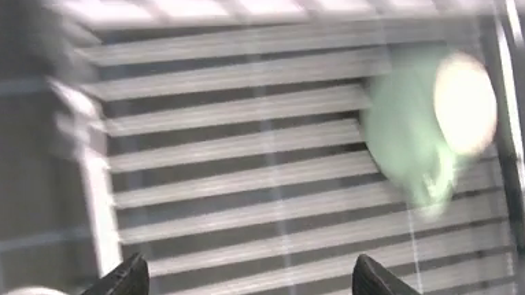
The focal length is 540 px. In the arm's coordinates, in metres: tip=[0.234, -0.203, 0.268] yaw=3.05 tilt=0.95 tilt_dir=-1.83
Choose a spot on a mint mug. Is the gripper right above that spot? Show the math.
Mint mug: pixel (429, 120)
Going straight down, the gripper lands at: (173, 246)
Offset right in the picture ≈ 0.159 m
Offset up in the picture ≈ 0.084 m
Picture right, in the arm's axes = (cos(yaw), sin(yaw)) = (cos(3.05), sin(3.05)) = (-0.996, 0.091)
Picture up, in the arm's axes = (-sin(yaw), cos(yaw)) = (-0.091, -0.996)
Move = offset right × picture right + offset up × picture up = 0.159 × (-0.996, 0.091) + 0.084 × (-0.091, -0.996) = (-0.166, -0.069) m
Target = tip + move = (0.234, -0.203) + (-0.166, -0.069) = (0.068, -0.272) m
Distance to move = √((-0.166)² + (-0.069)²) = 0.180 m
Lined up (within 0.02 m)? 0.180 ≥ 0.02, so no
